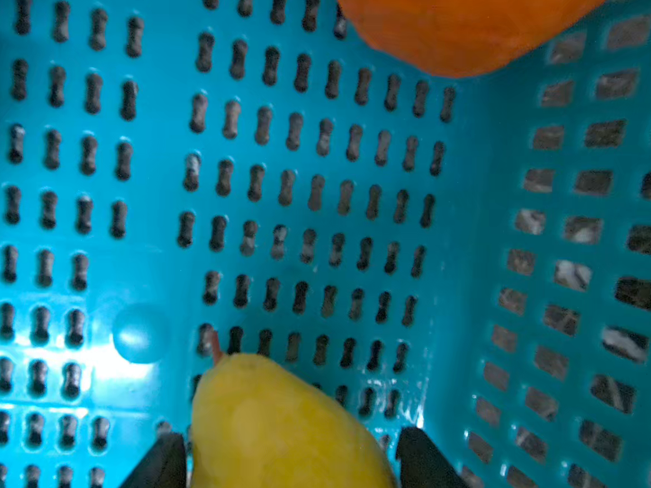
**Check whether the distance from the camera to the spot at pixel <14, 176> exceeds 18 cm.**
No

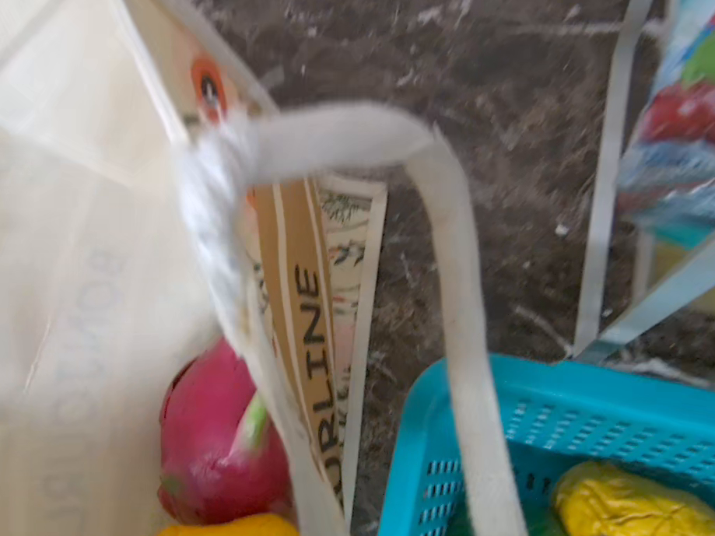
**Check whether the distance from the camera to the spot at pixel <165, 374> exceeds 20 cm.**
Yes

